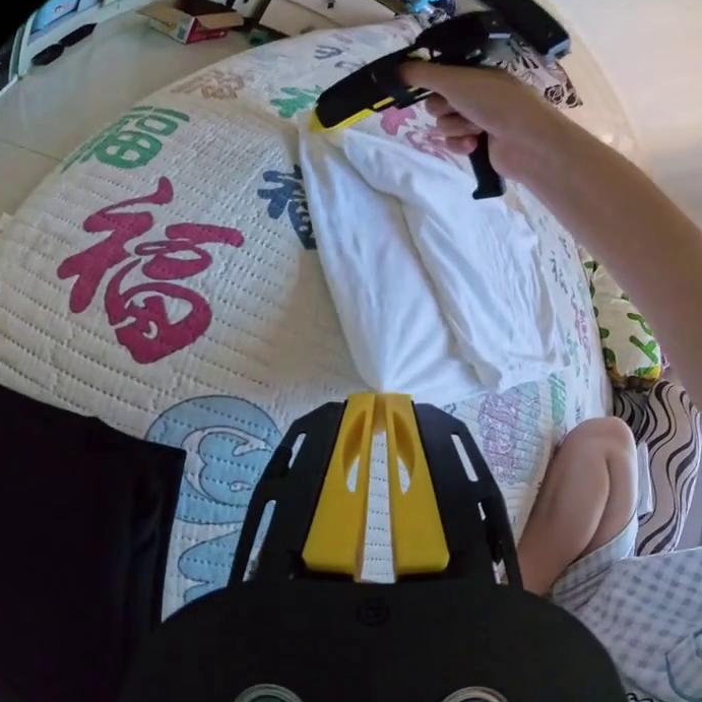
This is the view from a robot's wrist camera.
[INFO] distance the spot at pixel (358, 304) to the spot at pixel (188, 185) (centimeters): 18.1
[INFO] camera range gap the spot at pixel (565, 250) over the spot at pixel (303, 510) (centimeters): 76.0
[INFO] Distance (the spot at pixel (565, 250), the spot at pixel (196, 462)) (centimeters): 119.2
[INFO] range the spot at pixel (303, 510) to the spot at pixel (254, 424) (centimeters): 13.6
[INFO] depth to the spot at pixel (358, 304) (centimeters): 25.0
